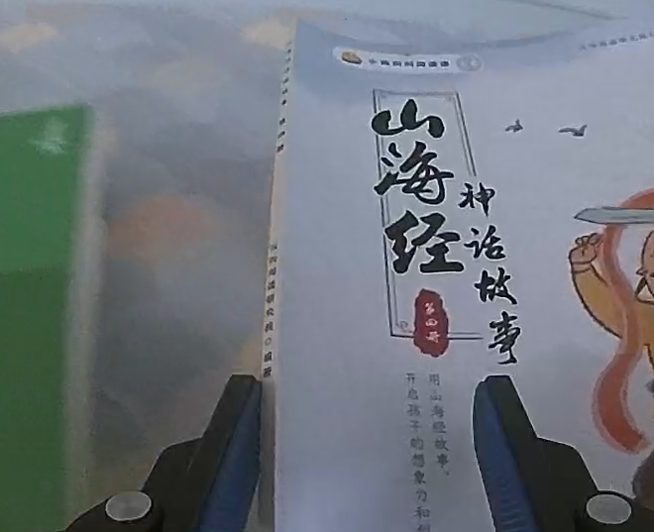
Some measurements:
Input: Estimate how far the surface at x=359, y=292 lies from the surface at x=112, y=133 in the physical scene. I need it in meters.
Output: 0.233 m.
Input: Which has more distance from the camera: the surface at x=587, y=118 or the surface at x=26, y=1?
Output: The surface at x=26, y=1.
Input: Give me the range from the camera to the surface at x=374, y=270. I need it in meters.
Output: 0.153 m.
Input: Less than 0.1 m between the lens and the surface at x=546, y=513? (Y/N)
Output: Y.
